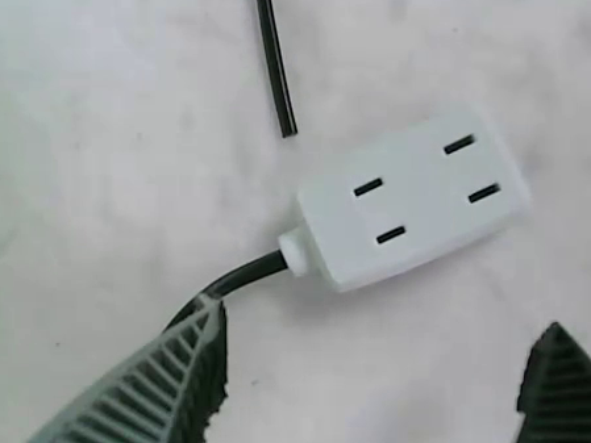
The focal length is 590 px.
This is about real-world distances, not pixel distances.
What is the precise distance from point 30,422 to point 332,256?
9.6 cm

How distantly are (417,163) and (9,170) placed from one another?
11.1 cm

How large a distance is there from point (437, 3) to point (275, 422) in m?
0.113

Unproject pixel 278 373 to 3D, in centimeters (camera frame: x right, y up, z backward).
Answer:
(-0.4, -3.9, -15.2)

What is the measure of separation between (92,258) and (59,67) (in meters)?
0.054

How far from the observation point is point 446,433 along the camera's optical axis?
146 mm

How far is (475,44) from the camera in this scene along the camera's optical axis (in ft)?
0.491

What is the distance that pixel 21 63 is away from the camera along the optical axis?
164 millimetres

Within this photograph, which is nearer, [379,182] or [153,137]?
[379,182]

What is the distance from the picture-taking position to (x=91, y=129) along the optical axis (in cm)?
16.1

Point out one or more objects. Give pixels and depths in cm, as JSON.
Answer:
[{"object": "white outlet socket block", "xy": [411, 201], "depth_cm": 13.3}]

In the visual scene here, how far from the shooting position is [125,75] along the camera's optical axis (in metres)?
0.160

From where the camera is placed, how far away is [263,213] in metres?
0.154

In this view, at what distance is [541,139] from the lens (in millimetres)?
147

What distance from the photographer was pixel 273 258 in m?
0.147

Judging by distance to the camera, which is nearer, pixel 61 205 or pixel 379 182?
pixel 379 182

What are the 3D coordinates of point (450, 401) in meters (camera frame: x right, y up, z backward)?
(0.037, -0.043, -0.147)
